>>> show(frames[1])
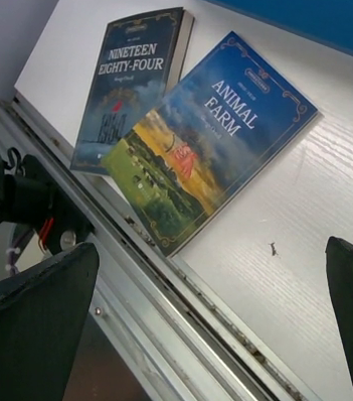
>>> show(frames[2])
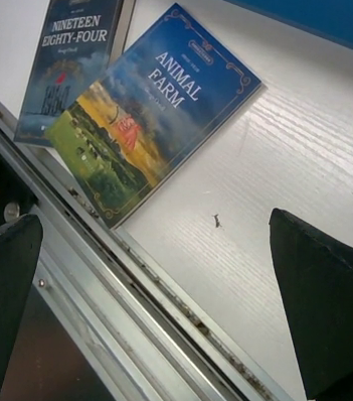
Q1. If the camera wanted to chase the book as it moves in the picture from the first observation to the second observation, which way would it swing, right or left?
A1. left

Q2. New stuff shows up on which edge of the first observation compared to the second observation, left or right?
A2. left

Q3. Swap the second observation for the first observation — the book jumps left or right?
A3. right

